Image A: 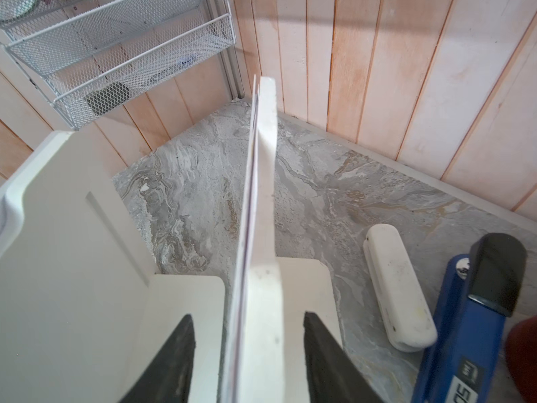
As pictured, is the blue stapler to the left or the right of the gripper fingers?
right
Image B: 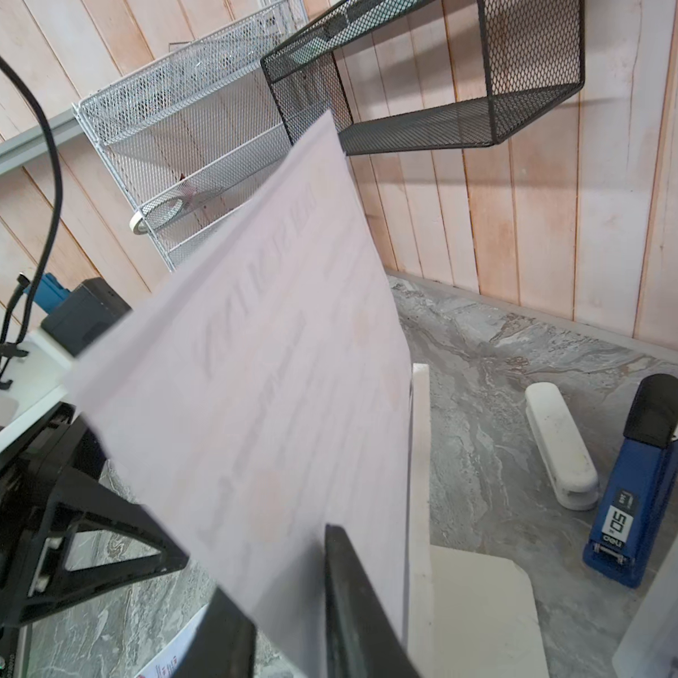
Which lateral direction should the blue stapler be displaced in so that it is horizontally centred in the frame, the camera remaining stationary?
left
